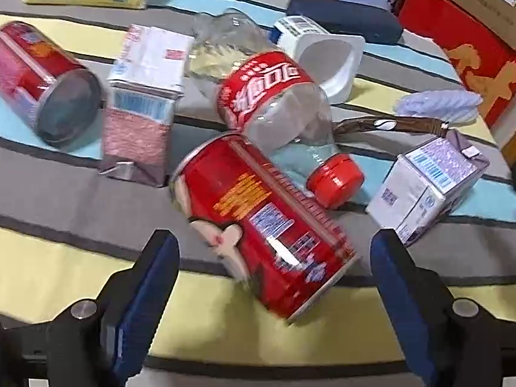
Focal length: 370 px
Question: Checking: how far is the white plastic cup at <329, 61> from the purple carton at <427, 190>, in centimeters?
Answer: 13.1 cm.

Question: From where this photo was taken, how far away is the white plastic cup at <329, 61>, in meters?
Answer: 0.271 m.

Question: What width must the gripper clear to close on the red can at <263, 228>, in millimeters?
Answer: 44 mm.

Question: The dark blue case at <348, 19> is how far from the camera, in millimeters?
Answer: 371 mm.

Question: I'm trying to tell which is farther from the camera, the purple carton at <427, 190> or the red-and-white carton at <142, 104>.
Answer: The purple carton.

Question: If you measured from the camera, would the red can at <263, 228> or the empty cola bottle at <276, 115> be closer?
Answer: The red can.

